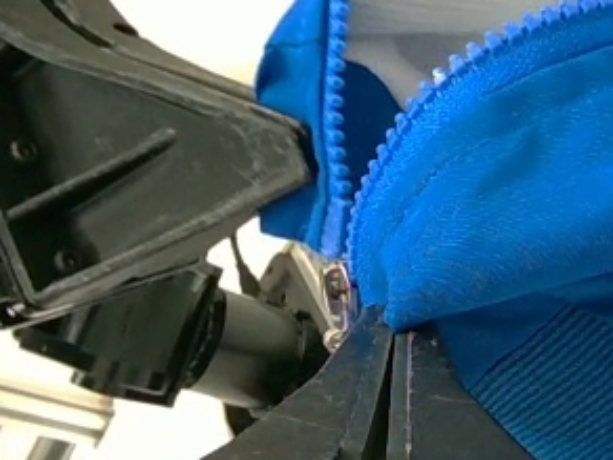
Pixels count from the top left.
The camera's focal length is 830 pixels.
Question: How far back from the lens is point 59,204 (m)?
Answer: 0.205 m

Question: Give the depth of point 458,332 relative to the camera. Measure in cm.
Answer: 14.5 cm

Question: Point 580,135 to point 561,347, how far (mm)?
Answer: 42 mm

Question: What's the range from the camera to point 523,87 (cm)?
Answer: 13.5 cm

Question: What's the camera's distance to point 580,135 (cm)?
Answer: 13.2 cm

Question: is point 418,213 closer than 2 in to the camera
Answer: No

